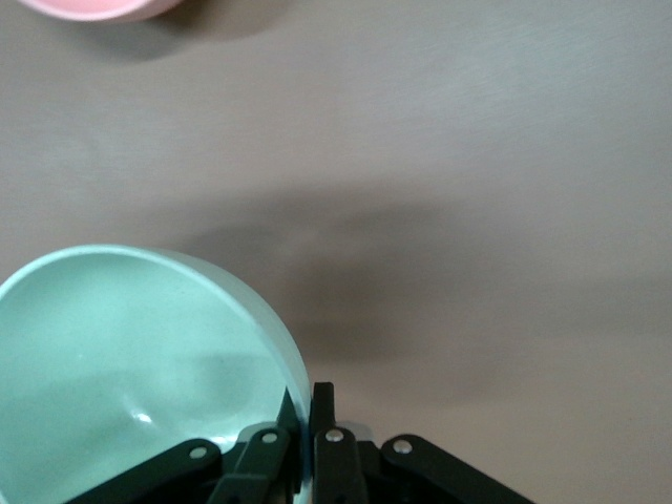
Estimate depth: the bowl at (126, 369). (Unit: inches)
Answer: 7.2 in.
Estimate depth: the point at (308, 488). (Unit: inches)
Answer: 5.0 in.
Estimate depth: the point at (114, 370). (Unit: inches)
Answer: 7.1 in.
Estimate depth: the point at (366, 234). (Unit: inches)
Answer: 9.9 in.
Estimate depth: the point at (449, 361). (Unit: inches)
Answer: 10.5 in.
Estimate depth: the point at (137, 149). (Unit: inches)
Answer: 10.3 in.
